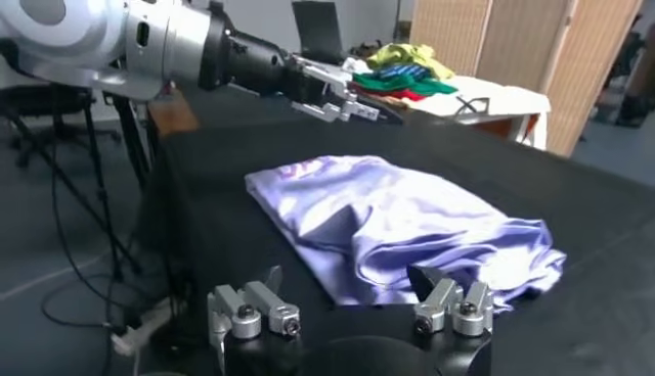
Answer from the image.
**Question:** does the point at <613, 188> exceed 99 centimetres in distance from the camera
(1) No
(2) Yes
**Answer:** 1

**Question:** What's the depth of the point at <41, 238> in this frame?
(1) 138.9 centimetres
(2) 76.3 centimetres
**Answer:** 1

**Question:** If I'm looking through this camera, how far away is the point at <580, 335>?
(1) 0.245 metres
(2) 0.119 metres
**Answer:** 1

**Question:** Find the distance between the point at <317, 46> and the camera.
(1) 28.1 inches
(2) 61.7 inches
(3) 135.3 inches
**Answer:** 2

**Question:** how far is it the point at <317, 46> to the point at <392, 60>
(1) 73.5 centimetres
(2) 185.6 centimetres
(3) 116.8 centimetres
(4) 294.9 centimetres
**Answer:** 1

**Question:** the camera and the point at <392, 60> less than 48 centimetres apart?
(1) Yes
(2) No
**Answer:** 2

